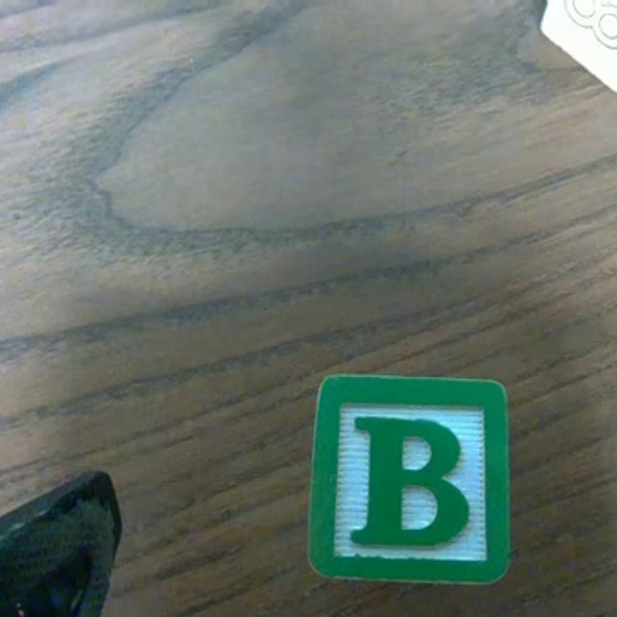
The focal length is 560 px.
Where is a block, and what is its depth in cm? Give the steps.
Position in the image: (408, 508)
Edges: (408, 377), (408, 580)
Size in the image = 580 - 377 = 203 px
True size ≈ 3.0 cm
Distance from the camera = focal length * true size / size in the image = 560 * 3.0 / 203 = 8.3 cm
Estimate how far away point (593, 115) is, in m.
0.14
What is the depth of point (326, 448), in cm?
8.6
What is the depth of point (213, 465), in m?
0.12
